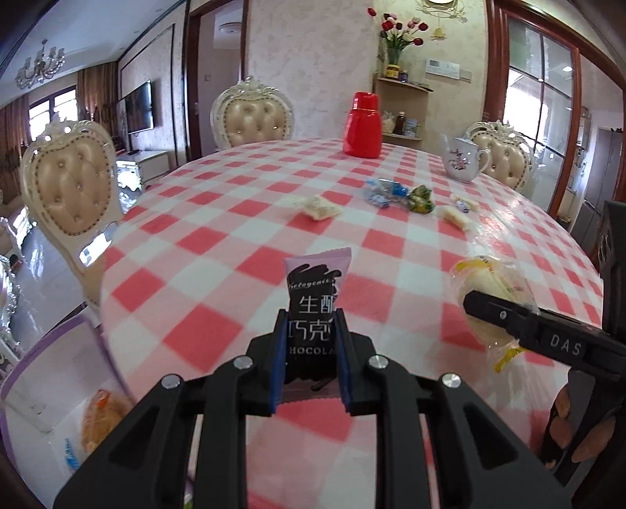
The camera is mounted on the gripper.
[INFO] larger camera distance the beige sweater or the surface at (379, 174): Not in this picture
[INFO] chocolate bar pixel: (313, 313)
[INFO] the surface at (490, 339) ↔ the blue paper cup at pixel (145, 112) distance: Not in view
